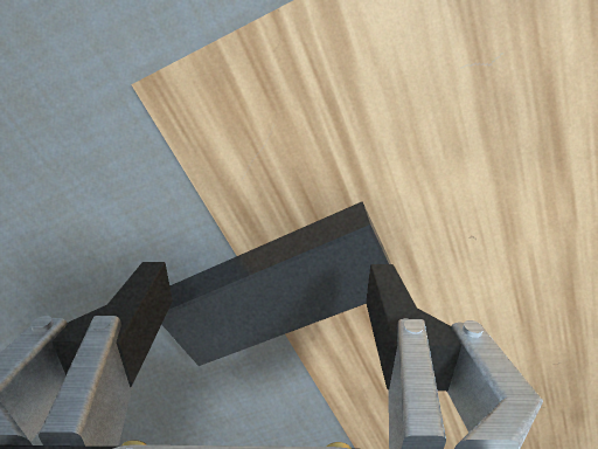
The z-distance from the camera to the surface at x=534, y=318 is 20.4 centimetres.
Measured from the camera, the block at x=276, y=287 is 16.4 centimetres away.
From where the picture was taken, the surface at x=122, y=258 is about 19.0 centimetres away.
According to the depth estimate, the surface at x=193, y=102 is 15.1 centimetres from the camera.
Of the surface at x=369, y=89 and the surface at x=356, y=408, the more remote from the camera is the surface at x=356, y=408.
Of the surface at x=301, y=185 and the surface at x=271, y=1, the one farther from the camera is the surface at x=301, y=185.
